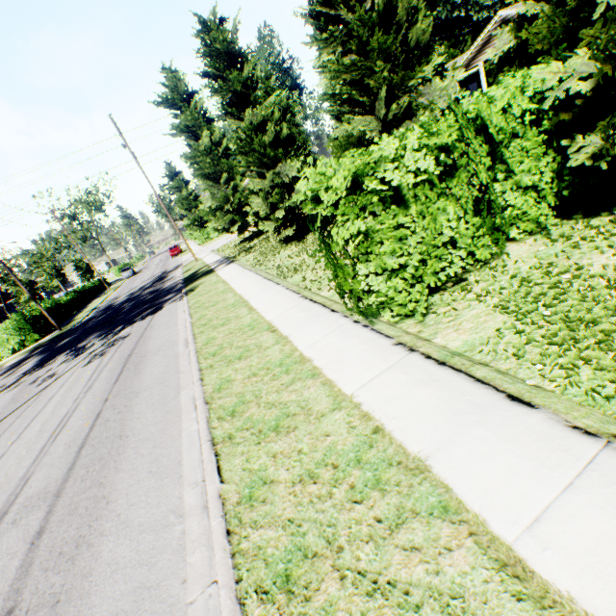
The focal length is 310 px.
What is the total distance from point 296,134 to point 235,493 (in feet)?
110

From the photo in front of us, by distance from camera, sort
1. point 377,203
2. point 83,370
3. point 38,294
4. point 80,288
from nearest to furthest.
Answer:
point 377,203, point 83,370, point 38,294, point 80,288

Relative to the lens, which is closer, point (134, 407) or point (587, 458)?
point (587, 458)

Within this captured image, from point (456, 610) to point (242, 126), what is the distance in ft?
51.7

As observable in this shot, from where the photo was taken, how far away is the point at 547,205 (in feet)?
20.6

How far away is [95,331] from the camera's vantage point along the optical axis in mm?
17969

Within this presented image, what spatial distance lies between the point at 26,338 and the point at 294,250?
80.0ft

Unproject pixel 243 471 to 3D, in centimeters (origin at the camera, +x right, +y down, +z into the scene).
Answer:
(-78, 200, 377)

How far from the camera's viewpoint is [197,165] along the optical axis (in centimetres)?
2197

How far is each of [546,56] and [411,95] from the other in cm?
529

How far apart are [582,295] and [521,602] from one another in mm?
3641

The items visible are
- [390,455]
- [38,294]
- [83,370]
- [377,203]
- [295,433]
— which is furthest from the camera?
[38,294]

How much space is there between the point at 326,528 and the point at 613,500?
2.15 metres

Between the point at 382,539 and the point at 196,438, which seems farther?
the point at 196,438

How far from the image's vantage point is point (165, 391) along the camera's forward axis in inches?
275

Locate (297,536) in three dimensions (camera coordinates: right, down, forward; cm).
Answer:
(-9, 209, 281)

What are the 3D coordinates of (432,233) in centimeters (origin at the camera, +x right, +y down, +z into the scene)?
(196, -117, 483)

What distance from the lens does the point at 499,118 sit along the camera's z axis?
4949mm

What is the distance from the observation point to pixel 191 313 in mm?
11797

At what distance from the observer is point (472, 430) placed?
3.00 m

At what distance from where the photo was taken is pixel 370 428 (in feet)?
11.6

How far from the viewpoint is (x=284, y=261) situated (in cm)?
1330

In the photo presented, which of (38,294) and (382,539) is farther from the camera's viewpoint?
(38,294)
